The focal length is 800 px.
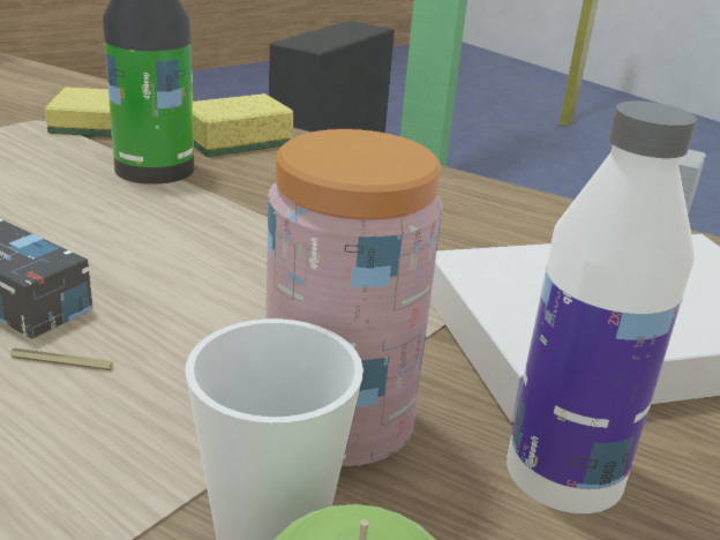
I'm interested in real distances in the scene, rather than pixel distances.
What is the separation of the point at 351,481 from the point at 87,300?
0.208 metres

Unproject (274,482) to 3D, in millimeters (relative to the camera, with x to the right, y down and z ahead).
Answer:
(-32, 79, 297)

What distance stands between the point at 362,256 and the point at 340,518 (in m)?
0.105

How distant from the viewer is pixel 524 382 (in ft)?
1.222

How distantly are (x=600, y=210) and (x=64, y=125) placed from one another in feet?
1.897

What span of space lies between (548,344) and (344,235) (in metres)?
0.102

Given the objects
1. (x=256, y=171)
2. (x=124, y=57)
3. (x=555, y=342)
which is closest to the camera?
(x=555, y=342)

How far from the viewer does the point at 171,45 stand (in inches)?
24.38

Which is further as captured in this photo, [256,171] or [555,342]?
[256,171]

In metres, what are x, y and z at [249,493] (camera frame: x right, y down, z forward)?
(-0.041, 0.084, 0.301)

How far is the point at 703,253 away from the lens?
1.812ft

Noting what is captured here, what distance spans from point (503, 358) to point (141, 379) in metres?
0.195

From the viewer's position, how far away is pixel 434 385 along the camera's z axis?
45.0cm

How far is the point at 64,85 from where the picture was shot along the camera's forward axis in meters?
0.889

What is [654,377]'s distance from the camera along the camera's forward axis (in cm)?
34.5

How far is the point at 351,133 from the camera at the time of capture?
1.205ft

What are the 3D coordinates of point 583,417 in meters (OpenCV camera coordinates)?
(0.096, 0.063, 0.346)

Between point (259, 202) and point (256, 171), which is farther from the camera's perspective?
point (256, 171)

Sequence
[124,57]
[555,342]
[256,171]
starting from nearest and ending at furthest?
1. [555,342]
2. [124,57]
3. [256,171]

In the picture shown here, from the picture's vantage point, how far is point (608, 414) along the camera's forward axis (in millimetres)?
344

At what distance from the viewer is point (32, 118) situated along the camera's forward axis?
0.790 metres

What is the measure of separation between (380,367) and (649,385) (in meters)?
0.116
